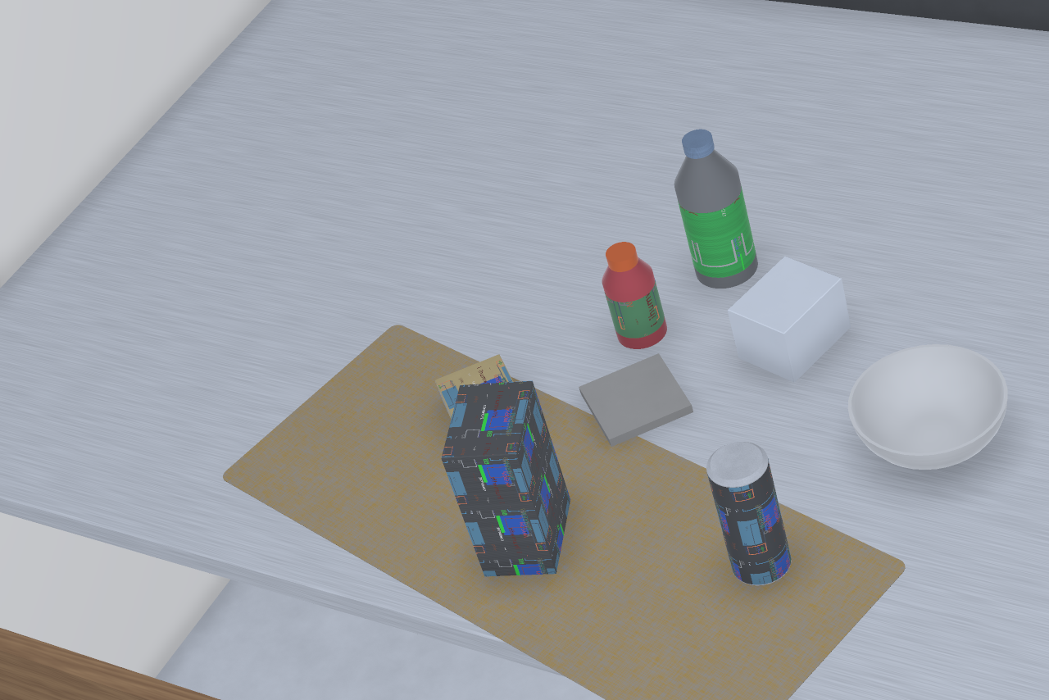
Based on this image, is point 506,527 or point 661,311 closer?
point 506,527

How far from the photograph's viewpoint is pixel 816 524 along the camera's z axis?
2.025 meters

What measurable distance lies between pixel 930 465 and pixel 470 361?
1.702ft

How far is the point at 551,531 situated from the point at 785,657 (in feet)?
0.831

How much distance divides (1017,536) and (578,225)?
2.172 ft

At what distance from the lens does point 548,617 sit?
6.622 feet

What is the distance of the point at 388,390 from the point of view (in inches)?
90.43

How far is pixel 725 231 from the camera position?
7.361 feet

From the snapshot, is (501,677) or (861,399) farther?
(501,677)

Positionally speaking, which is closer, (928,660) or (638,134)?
(928,660)

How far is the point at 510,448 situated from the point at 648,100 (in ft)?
2.365

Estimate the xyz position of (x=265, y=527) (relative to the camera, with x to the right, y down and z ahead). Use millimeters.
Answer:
(-251, 172, 2192)

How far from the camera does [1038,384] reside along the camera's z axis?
2089 mm

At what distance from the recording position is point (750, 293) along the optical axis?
2177 mm

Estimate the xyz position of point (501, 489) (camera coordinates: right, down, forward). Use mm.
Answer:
(-21, 123, 1988)

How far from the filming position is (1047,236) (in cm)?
223.5

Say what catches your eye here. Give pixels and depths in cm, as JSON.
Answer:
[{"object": "bowl", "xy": [928, 406], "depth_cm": 209.4}, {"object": "box", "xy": [789, 318], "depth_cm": 213.7}]

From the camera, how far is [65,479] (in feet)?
7.589
